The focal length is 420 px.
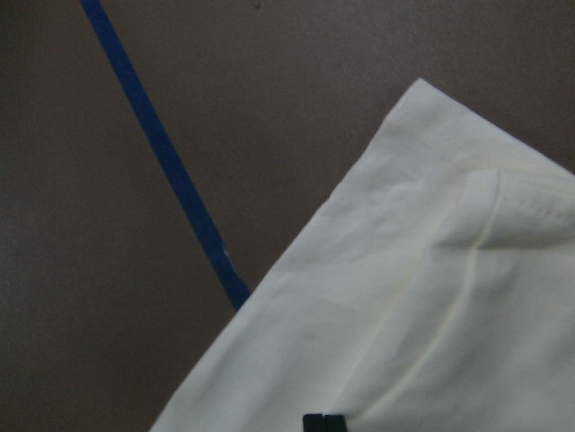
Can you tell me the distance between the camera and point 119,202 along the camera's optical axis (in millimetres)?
206

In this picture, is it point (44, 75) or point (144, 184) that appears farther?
point (44, 75)

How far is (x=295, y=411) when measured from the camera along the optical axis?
168 mm

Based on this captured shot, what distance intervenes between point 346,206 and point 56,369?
16.2cm

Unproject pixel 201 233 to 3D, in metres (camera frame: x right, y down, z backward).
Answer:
(-0.040, 0.009, -0.193)

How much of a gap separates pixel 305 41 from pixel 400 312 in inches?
4.98

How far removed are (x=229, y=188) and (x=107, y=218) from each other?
0.066m

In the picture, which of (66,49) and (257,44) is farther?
(66,49)

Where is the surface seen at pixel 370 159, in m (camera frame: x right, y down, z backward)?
(0.034, -0.023, -0.173)

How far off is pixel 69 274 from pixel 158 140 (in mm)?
81

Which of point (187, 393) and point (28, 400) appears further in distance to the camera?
point (28, 400)

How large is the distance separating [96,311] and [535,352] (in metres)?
0.188

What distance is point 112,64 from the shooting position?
216mm

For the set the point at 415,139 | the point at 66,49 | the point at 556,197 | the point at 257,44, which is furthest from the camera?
the point at 66,49

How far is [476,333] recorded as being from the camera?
14.4 centimetres

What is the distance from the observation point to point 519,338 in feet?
0.469

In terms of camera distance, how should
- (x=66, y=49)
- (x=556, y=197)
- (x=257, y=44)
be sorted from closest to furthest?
1. (x=556, y=197)
2. (x=257, y=44)
3. (x=66, y=49)

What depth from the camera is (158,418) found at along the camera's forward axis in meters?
0.188

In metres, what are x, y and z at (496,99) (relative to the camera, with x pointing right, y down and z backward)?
(0.084, -0.047, -0.169)

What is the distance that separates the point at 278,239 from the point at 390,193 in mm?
52

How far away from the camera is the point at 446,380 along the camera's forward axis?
0.143m

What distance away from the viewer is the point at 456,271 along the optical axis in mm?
147

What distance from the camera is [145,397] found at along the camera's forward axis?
191 mm
